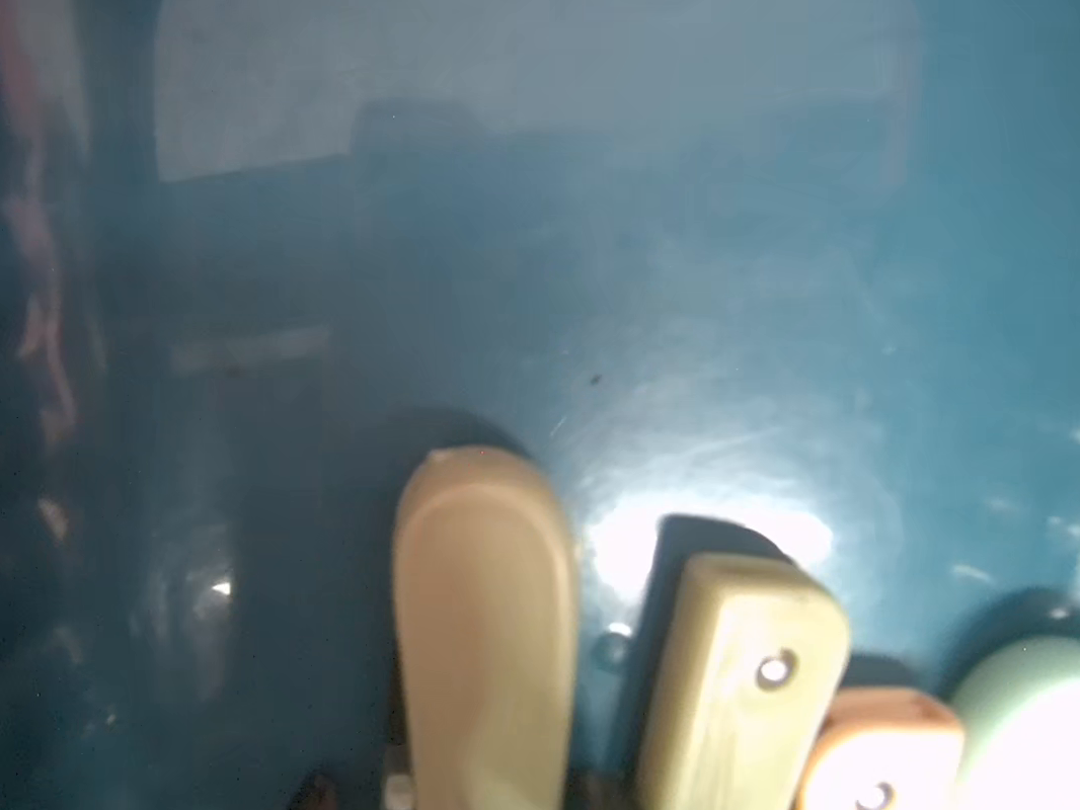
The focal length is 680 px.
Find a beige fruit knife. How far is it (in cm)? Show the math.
Position in the image: (482, 543)
Edges: (409, 745), (567, 745)
Apparent span = 567 - 409 = 158 px
Real span: about 1.9 cm
Distance from the camera = focal length * real span / apparent span = 680 * 1.9 / 158 = 8.2 cm
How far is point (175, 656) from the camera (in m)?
0.088
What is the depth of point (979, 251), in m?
0.079
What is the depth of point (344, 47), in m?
0.070
